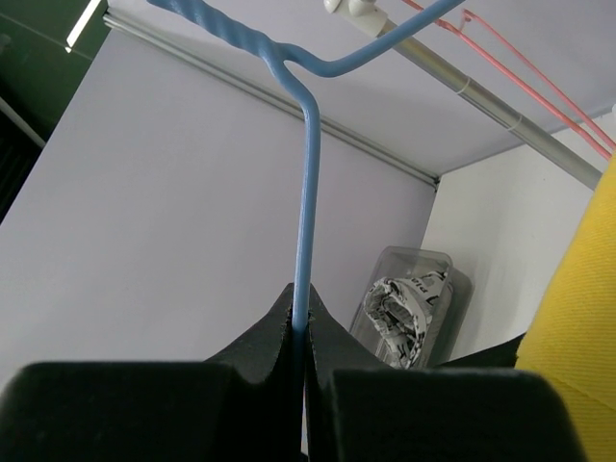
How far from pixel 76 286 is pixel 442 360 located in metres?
0.794

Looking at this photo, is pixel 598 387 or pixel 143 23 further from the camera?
pixel 143 23

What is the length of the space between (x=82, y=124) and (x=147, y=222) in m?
0.266

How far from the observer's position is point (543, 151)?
463 millimetres

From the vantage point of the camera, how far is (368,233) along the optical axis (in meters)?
1.040

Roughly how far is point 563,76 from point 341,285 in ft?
2.123

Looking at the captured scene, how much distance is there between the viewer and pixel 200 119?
3.060 ft

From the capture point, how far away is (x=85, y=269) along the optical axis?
2.718 feet

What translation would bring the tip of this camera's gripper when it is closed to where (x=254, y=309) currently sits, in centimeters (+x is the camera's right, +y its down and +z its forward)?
(-12.8, 16.5, 78.2)

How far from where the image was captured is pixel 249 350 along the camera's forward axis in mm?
81

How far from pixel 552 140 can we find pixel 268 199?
64.8 centimetres

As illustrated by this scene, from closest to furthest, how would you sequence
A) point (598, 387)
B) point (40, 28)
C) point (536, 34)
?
point (598, 387)
point (536, 34)
point (40, 28)

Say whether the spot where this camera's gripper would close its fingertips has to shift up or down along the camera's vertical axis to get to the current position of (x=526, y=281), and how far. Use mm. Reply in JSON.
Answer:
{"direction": "down", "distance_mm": 62}

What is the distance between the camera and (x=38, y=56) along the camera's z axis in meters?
1.829

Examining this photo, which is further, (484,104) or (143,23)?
(143,23)

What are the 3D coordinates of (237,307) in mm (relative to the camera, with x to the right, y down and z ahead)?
(-172, 179, 919)

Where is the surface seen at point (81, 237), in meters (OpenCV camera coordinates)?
(-0.504, 0.007, 0.833)

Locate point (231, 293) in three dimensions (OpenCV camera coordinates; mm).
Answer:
(-186, 143, 918)

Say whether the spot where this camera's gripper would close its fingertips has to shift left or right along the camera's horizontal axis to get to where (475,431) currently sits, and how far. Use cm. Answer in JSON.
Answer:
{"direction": "right", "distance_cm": 1.7}

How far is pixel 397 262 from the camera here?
0.970 metres

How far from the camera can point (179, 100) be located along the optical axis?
0.921 m

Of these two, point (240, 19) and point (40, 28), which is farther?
point (40, 28)

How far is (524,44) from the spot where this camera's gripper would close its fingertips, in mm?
650

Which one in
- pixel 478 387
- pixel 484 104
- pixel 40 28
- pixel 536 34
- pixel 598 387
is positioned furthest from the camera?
pixel 40 28

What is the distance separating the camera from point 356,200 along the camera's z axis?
1.037 m

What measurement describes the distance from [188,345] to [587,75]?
938mm

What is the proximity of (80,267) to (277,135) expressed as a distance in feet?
1.843
